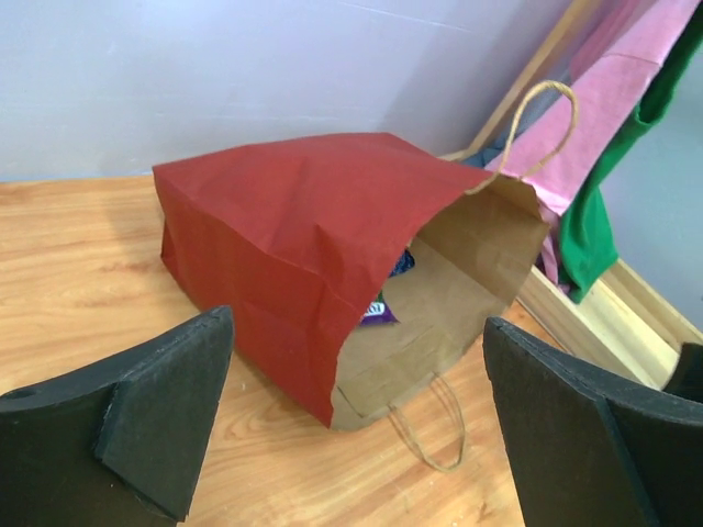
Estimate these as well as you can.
How far off is the paper bag located at x=286, y=231 from whoever took this picture? (in centimetres) A rough figure will do. -> 32 cm
From this vantage point, how far off is the purple packet located at x=379, y=313? (in centimetres) A rough figure will do. -> 51 cm
Give the depth of the surface at x=188, y=282 relative to the camera. (in centimetres) A rough figure will do. -> 42 cm
Given the surface at x=244, y=243 and the surface at x=466, y=470, return the one farther from the camera. -> The surface at x=466, y=470
What's the distance to the surface at x=618, y=92 from the camera position? (in centimetres) A rough figure will do. -> 43 cm
how far away is the surface at x=98, y=436 from the camera in this shot
(in centimetres) A rough figure will do. -> 7 cm
